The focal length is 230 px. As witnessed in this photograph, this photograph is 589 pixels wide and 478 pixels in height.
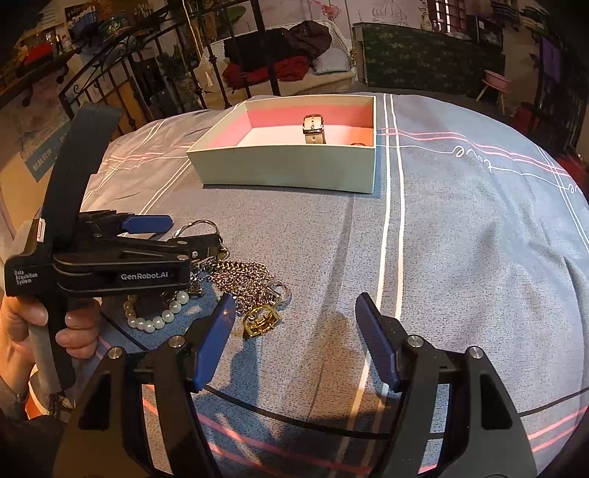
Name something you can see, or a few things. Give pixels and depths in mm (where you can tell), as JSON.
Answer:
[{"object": "bench", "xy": [310, 83], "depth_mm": 1178}, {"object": "gold ring", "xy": [261, 320]}, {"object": "box", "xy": [287, 169], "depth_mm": 205}]

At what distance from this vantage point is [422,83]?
66.73 inches

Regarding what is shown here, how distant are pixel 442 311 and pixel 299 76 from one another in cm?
149.9

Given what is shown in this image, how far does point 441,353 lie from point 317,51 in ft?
5.738

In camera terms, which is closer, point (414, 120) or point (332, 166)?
point (332, 166)

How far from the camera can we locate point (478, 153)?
0.681 ft

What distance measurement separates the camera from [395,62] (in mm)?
1597

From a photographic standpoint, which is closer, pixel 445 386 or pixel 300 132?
pixel 445 386

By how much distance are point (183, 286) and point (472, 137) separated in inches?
15.27

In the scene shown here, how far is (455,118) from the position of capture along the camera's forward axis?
10.57 inches

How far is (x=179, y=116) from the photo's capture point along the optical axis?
0.539 m

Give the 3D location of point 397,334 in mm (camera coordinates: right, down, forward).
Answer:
(41, 39, 78)

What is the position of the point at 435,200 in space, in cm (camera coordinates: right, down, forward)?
(13.0, -3.4, 17.7)

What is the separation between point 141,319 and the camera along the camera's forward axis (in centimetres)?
13.9

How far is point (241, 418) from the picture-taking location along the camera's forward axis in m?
0.094

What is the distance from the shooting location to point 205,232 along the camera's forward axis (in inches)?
7.98

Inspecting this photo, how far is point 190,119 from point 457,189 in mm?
601
